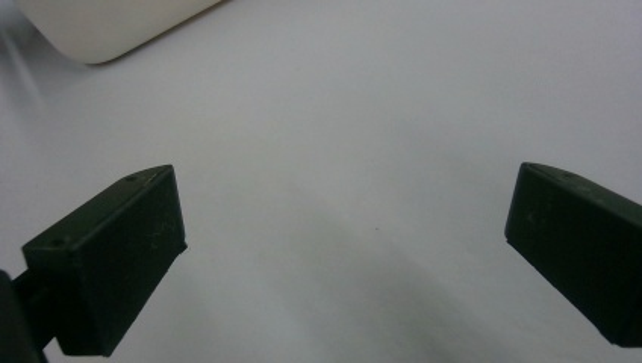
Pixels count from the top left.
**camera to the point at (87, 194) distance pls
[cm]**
I'd estimate 19 centimetres.

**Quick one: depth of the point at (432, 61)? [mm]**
The point at (432, 61) sits about 219 millimetres away.

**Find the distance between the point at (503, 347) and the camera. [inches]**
5 inches or so.

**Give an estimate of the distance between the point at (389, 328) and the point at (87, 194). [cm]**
Just about 18 centimetres.

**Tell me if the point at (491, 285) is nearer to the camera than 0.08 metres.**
No.

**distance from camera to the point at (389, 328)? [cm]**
13 centimetres, roughly.

